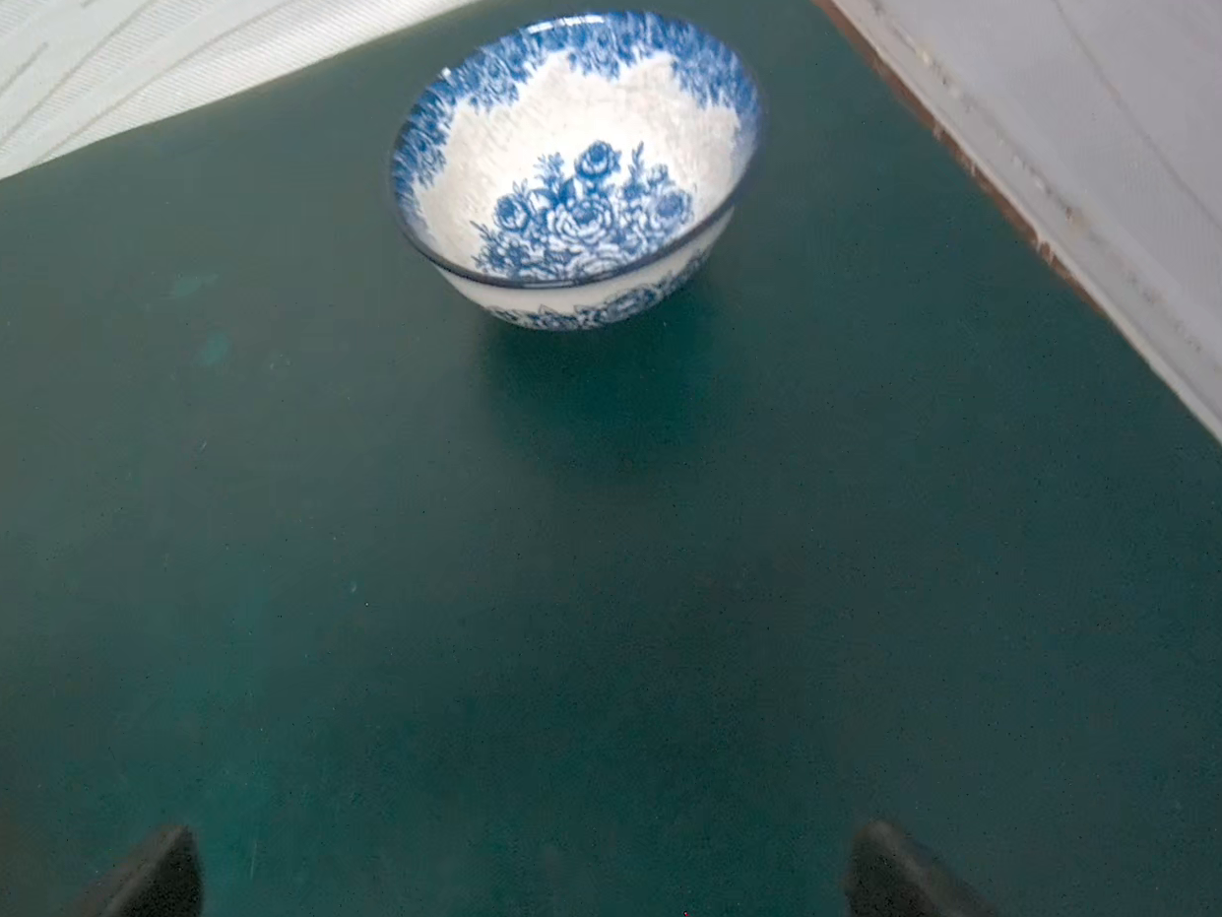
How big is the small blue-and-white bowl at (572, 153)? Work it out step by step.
Physical size ~ 11.7 cm
Opposite edges: (480, 304), (665, 17)
Size in the image = sqrt((665 - 480)**2 + (304 - 17)**2) = 341 px
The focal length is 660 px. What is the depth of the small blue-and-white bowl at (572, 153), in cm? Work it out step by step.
Depth = focal length * physical size / size in the image = 660 * 11.7 / 341 = 22.6 cm
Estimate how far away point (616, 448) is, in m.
0.225
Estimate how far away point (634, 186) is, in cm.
24.1
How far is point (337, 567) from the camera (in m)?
0.225
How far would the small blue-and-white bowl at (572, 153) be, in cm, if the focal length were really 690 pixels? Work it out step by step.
Depth = focal length * physical size / size in the image = 690 * 11.7 / 341 = 23.7 cm
